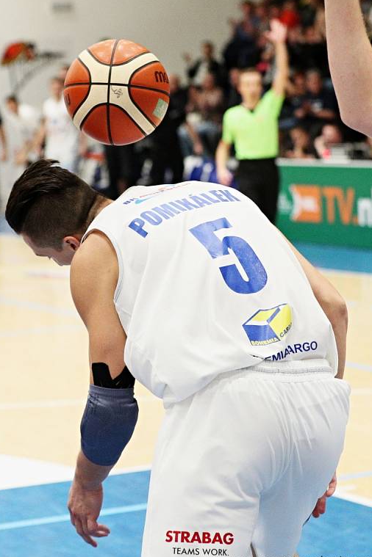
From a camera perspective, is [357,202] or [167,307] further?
[357,202]

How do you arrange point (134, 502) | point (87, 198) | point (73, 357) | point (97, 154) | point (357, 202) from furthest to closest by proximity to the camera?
point (97, 154), point (357, 202), point (73, 357), point (134, 502), point (87, 198)

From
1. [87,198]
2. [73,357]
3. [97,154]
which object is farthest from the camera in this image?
[97,154]

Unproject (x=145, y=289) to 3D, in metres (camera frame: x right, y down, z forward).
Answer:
(-0.09, 0.03, 2.27)

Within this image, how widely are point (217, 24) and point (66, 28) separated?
11.9 feet

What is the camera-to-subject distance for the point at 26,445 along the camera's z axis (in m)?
5.32

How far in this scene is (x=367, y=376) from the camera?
22.0 ft

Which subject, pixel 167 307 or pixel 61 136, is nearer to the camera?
pixel 167 307

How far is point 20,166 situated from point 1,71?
2435 mm

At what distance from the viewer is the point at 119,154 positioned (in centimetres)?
1643

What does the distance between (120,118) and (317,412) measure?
1.59m

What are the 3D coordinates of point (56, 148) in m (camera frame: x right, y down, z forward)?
(-2.03, -2.05, 15.14)

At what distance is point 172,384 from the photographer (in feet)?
7.20

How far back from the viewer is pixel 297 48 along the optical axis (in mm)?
17944

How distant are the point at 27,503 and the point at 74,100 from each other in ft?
6.41

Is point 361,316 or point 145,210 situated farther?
point 361,316

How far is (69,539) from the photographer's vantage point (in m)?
4.15

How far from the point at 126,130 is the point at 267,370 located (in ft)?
4.54

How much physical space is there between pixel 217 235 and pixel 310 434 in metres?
0.52

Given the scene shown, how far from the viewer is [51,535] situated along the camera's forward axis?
4174 mm

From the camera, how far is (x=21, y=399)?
6.22 metres

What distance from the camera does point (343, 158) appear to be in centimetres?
1352

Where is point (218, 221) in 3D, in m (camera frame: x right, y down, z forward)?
(0.08, -0.14, 2.34)
